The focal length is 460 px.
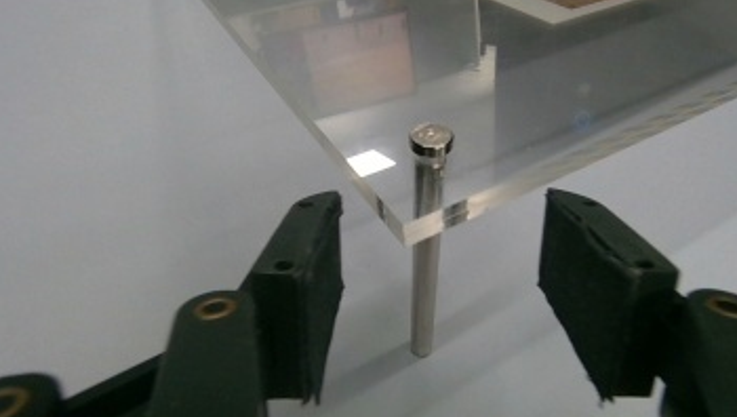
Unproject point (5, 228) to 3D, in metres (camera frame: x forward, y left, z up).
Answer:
(0.144, 0.109, -0.006)

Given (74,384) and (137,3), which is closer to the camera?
(74,384)

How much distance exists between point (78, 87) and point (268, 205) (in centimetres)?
9.4

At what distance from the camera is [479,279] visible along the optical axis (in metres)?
0.141

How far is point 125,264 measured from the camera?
0.138 m

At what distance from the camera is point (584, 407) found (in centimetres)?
12.0

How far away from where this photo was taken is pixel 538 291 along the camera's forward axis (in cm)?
13.9

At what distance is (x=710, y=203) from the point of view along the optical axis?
0.163 meters

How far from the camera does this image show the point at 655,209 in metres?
0.160

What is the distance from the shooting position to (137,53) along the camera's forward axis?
0.632 feet

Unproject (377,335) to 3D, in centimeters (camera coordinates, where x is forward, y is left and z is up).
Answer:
(12.9, -0.3, -3.6)

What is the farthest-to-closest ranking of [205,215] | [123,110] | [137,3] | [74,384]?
[137,3], [123,110], [205,215], [74,384]

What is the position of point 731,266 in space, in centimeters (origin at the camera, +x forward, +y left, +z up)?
(14.7, -12.3, -2.0)

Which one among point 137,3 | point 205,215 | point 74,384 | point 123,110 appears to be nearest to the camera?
point 74,384

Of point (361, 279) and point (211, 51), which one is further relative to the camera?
point (211, 51)

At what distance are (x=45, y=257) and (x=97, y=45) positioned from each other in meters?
0.101

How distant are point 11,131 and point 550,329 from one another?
0.628ft

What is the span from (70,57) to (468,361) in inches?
7.48

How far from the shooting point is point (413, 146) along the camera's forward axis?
78 millimetres

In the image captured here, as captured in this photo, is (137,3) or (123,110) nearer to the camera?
(123,110)

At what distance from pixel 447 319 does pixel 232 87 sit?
0.402 ft

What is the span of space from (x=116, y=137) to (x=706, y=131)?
23.4 cm

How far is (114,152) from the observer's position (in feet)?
0.533
